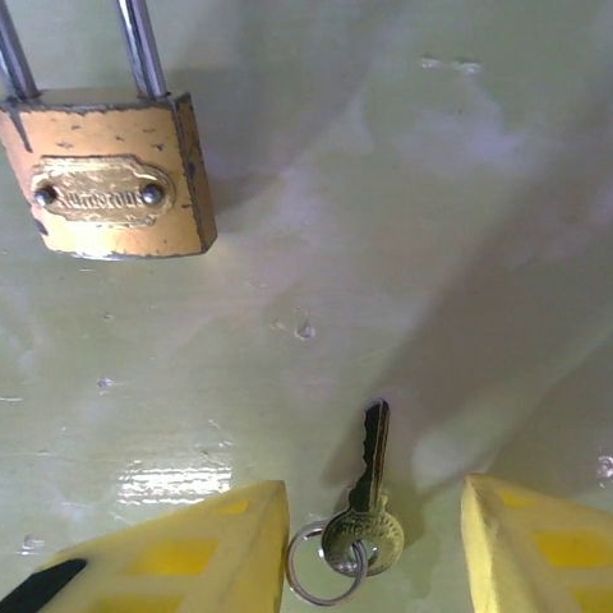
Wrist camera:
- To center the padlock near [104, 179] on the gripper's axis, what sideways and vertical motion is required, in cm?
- Left 4.3 cm, up 5.8 cm.
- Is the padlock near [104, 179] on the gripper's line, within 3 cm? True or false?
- False.
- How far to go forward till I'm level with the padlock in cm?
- 0.9 cm.
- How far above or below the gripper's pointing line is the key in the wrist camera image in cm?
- Up 0.5 cm.
